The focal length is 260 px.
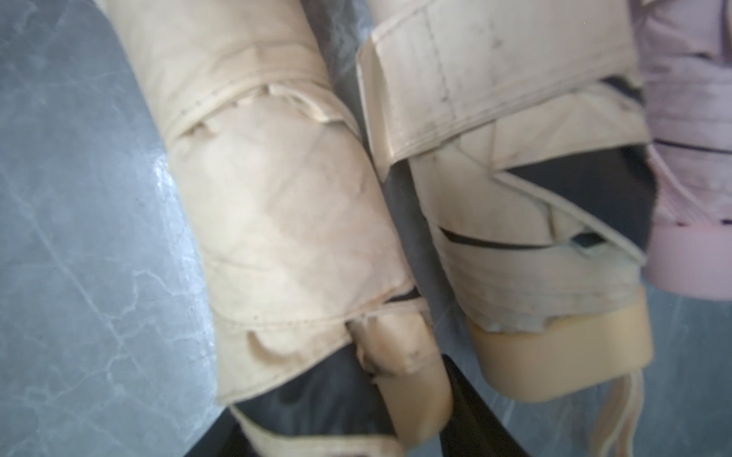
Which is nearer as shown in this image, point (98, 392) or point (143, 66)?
point (143, 66)

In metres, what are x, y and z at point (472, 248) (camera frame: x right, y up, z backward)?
(0.032, -0.006, -0.073)

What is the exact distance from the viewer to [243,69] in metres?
0.057

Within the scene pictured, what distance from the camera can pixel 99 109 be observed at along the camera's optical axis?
3.58 inches

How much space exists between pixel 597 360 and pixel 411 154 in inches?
3.15

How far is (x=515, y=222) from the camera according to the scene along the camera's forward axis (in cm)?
6.5

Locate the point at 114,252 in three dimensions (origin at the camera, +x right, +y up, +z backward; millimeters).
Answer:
(-89, -9, -93)

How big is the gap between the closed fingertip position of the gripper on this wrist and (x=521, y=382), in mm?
53

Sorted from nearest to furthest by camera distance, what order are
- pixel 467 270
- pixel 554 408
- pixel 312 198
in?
1. pixel 312 198
2. pixel 467 270
3. pixel 554 408

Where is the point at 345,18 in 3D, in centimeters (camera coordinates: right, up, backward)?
(-0.5, 7.1, -9.4)

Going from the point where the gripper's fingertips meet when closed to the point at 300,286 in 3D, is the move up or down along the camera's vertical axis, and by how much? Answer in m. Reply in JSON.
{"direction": "up", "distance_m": 0.038}

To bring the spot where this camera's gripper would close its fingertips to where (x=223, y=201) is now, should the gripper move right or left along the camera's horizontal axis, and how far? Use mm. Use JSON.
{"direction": "left", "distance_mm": 30}

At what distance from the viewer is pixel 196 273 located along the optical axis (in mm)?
96

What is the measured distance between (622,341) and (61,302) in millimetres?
187

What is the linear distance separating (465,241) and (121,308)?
0.402 feet

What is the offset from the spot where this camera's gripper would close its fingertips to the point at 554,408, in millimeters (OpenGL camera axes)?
(82, -22, -13)

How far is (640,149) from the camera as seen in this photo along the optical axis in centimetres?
6.2

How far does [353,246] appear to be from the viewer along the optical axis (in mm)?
60

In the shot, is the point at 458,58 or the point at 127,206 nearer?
the point at 458,58

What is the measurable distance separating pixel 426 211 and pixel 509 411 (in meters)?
0.089

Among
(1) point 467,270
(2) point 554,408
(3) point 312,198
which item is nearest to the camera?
(3) point 312,198

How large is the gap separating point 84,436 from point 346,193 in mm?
133

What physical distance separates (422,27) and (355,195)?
0.041m

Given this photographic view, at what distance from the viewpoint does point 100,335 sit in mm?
94

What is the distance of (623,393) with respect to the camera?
0.090m

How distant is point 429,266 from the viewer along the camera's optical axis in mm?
101

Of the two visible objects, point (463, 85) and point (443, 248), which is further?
point (443, 248)
